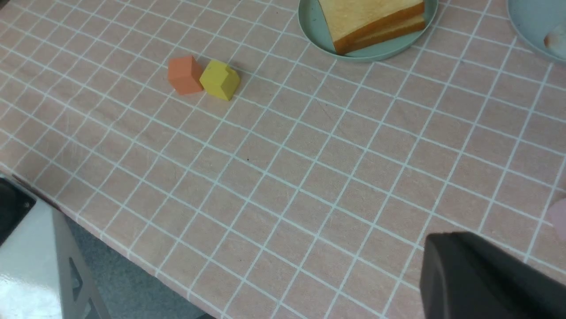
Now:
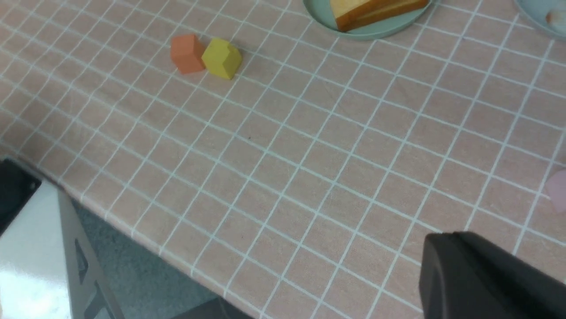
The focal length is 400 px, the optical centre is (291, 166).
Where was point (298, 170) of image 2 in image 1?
[298, 192]
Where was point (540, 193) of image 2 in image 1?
[542, 220]
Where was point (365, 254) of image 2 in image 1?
[365, 280]
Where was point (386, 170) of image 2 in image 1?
[387, 194]
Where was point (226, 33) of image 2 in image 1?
[223, 54]
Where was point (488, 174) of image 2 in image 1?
[490, 200]
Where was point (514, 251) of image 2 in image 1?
hidden
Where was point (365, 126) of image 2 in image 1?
[365, 148]
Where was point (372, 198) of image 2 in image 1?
[373, 222]
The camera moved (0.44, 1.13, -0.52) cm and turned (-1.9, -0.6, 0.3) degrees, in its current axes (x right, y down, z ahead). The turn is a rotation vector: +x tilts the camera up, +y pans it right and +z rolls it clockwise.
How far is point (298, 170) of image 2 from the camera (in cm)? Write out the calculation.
Same point in image 1: (298, 192)
Lens distortion: small
Corrected for the turn = (298, 192) rotated by (1.9, 0.6, -0.3) degrees = (302, 179)
Parallax in y = 179 - 170 = 9 px, too small to triangulate
Depth by eye: about 47.6 cm
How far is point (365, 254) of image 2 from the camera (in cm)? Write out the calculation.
Same point in image 1: (365, 280)
Lens distortion: small
Corrected for the turn = (365, 280) rotated by (1.9, 0.6, -0.3) degrees = (369, 266)
Parallax in y = 266 - 254 = 12 px
Pixels from centre = 266 - 166 = 100 px
Depth = (focal length * move down - pixels from centre * move ahead) / parallax = (400 * 1.13 - 100 * (-0.52)) / 12 = (452 - (-52)) / 12 = 504 / 12 = 42.0 cm
